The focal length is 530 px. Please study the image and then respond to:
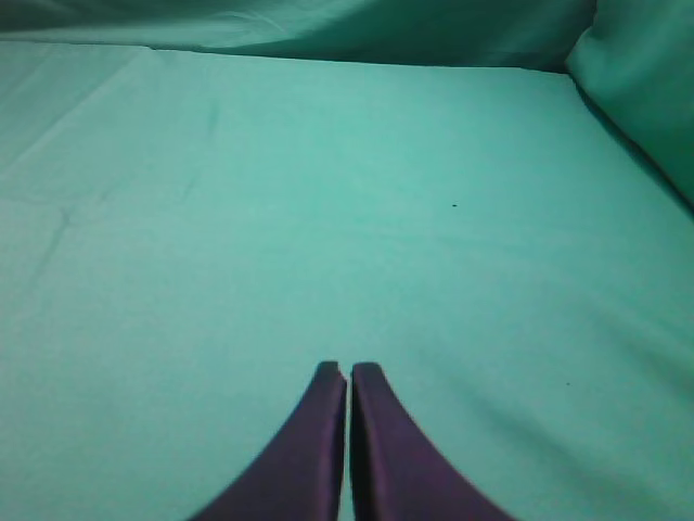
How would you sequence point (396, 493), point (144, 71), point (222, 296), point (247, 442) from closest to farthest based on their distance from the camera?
point (396, 493) → point (247, 442) → point (222, 296) → point (144, 71)

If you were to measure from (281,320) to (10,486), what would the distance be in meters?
0.144

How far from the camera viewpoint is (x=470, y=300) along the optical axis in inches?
12.85

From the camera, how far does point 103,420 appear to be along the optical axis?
25.2cm

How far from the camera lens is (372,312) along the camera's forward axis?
1.034 feet

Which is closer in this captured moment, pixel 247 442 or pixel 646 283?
pixel 247 442

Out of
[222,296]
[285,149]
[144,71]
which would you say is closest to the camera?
[222,296]

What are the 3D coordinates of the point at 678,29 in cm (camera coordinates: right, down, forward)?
(26.1, -16.8, 42.5)

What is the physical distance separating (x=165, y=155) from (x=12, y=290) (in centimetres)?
17.9

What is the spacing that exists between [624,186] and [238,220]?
31.0 cm

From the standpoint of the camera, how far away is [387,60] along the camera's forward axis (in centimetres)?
67.4

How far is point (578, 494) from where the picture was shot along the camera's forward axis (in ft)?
0.754

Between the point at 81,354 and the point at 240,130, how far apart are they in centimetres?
27.7

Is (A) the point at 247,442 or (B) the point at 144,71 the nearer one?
(A) the point at 247,442

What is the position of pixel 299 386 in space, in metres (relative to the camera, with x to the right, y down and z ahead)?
(-0.025, 0.074, 0.270)

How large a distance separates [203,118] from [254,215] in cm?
18.0

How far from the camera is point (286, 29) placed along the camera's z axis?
66.0cm

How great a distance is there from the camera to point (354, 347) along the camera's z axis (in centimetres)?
29.2

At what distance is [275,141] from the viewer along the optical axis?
0.488 metres

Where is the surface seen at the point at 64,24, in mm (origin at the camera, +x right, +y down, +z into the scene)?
(-369, -280, 694)

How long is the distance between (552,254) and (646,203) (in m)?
0.113

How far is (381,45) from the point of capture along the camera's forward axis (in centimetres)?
66.1

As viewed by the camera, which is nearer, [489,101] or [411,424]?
[411,424]
